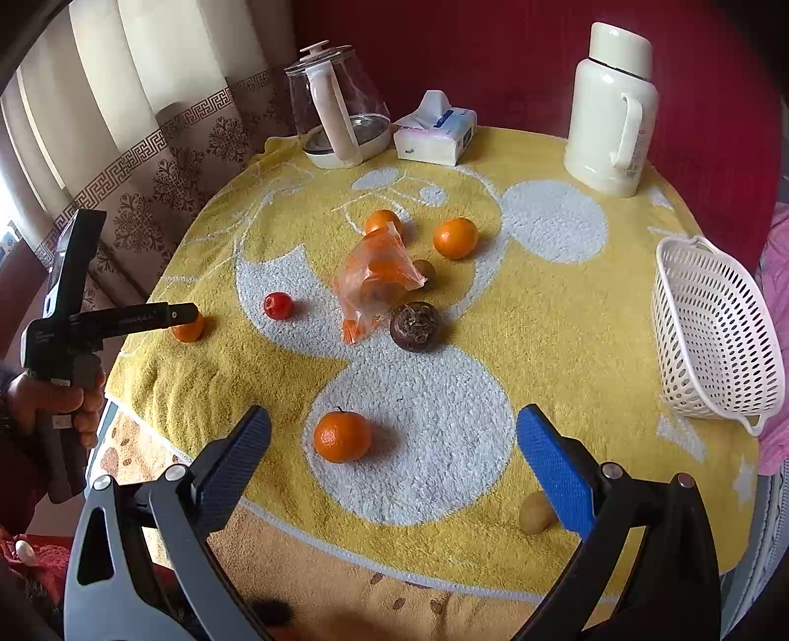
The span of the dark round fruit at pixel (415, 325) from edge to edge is 0.04 meters.
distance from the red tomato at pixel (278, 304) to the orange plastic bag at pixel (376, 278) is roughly 0.10 meters
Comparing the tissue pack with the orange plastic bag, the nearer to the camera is the orange plastic bag.
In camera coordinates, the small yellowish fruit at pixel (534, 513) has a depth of 0.14 meters.
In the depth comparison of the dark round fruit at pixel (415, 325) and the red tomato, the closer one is the dark round fruit.
